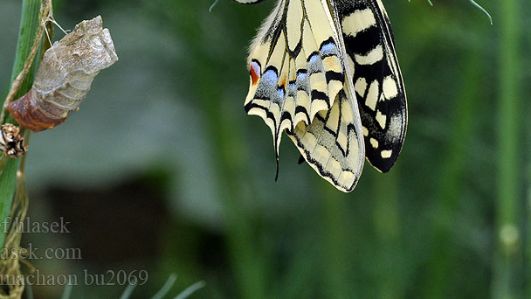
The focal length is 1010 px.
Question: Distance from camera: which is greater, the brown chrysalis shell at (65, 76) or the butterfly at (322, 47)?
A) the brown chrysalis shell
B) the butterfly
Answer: B)

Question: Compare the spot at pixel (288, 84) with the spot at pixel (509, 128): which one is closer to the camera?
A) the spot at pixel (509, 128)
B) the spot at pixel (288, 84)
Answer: B)

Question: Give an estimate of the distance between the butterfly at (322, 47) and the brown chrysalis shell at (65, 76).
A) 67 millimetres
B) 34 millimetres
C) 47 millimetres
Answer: A)

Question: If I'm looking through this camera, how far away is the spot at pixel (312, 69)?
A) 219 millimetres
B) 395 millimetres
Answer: A)

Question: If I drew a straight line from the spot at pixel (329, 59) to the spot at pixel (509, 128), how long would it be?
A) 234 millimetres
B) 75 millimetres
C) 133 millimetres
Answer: B)

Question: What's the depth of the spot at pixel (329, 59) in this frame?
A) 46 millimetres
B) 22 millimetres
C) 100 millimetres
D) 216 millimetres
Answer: D)

